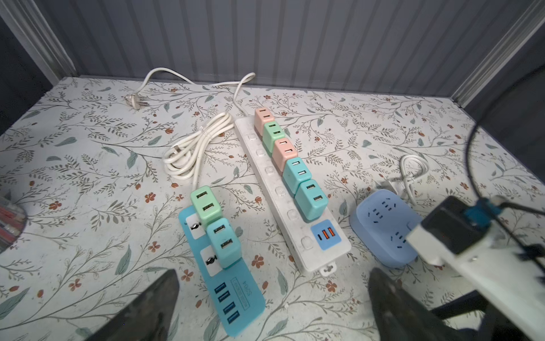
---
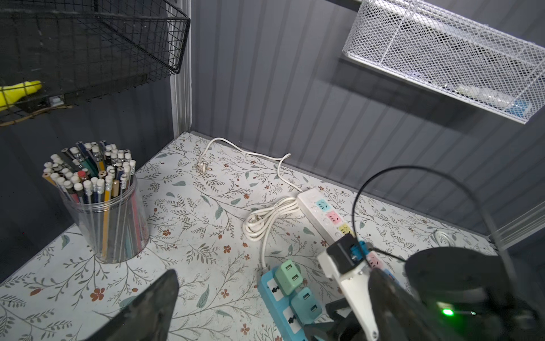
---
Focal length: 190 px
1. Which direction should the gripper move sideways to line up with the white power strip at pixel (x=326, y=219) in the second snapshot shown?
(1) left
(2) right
2
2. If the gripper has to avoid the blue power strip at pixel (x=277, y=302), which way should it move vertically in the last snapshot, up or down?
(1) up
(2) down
1
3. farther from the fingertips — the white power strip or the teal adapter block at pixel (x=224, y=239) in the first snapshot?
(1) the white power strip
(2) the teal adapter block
1
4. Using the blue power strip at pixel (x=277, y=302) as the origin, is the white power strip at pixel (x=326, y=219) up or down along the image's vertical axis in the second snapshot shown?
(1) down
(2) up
2
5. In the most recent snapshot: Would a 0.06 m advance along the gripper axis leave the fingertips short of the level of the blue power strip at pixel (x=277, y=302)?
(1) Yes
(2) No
1
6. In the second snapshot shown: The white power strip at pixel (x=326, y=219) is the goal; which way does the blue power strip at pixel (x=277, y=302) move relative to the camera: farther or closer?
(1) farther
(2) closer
1
